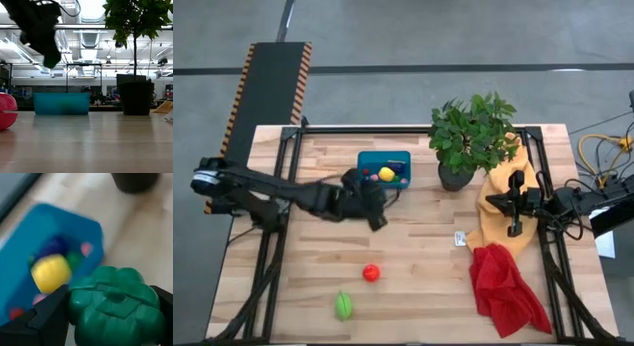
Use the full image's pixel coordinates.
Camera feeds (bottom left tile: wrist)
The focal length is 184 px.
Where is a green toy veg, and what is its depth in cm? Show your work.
Location: (115, 311)
Edges: (69, 313), (163, 313)
Size in pixels = 163 - 69 = 94 px
Physical size ≈ 4.3 cm
Depth = focal length × physical size / size in pixels = 184 × 4.3 / 94 = 8.4 cm
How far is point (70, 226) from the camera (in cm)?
29.6
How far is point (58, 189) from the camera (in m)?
0.393
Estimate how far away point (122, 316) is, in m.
0.078
